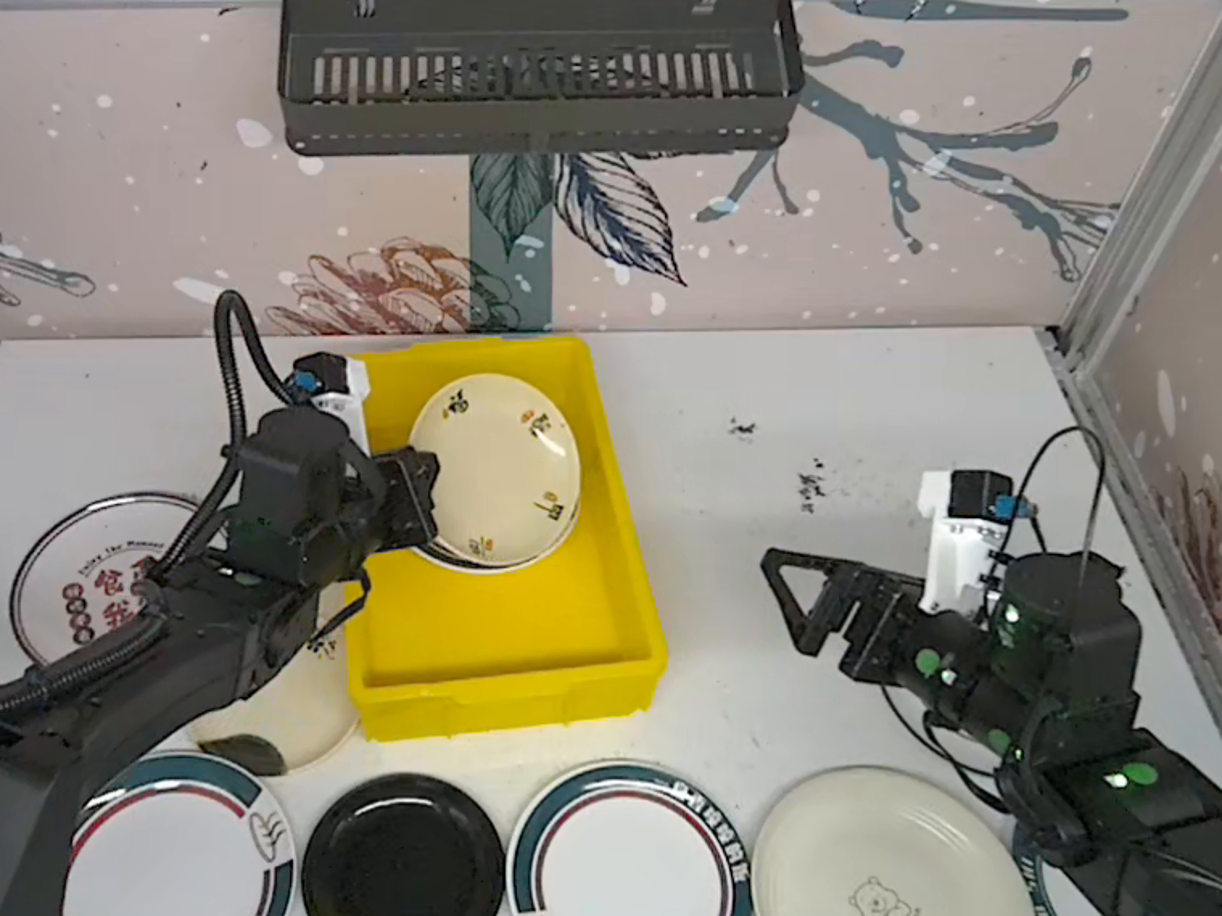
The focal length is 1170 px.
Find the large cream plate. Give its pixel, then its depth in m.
(895, 899), 0.863 m
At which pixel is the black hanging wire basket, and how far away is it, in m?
(419, 65), 0.976 m
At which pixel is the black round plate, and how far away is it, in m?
(403, 874), 0.865 m
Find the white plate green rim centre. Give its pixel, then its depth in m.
(628, 881), 0.865 m
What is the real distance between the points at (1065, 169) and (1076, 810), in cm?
75.0
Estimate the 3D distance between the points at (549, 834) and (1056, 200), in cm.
81.4
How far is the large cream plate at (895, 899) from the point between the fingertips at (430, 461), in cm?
47.4
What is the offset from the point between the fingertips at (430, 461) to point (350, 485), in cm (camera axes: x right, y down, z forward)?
-5.3, 1.5, -10.4
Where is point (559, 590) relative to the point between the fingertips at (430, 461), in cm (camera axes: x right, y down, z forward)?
11.1, 11.6, 12.3
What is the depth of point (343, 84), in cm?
97.0
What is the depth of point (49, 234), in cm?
119.9
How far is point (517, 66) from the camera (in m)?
1.09
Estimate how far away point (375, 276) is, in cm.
124.1
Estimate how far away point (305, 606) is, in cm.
70.7
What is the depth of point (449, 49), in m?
0.98
